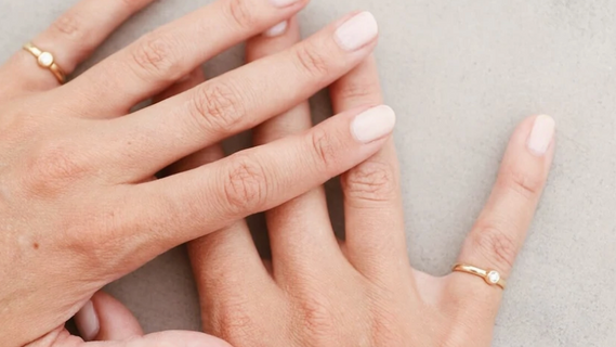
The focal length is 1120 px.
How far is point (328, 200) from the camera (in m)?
0.34
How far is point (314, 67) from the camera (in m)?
0.33
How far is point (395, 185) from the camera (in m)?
0.33
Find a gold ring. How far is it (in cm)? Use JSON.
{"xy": [482, 273], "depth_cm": 32.8}
